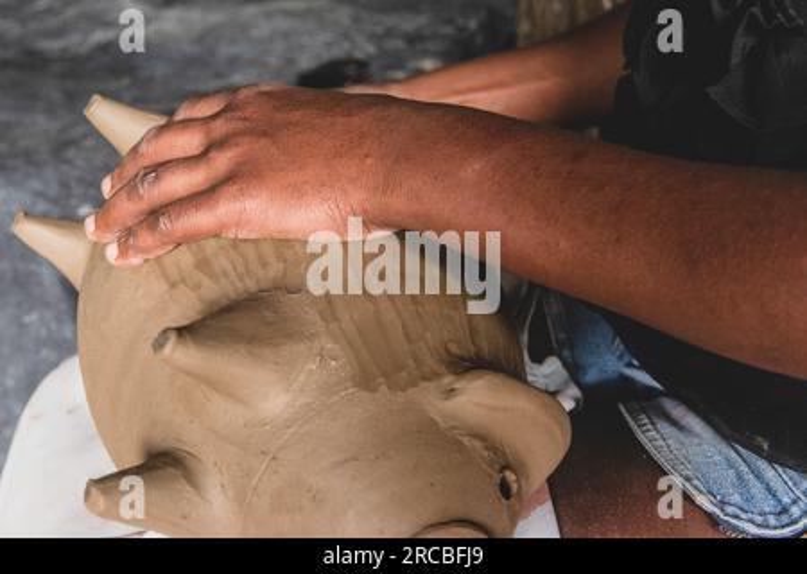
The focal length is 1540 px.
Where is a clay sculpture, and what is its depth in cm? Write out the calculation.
Position in the image: (295, 393)
Endpoints: (15, 232), (547, 474)
Apparent size = √((547 − 15)² + (474 − 232)²) = 584 px
Actual size ≈ 32.0 cm
Depth = focal length × actual size ÷ apparent size = 1540 × 32.0 ÷ 584 = 84.4 cm
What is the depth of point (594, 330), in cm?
105.5
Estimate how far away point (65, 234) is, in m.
0.975
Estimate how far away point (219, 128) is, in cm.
86.6
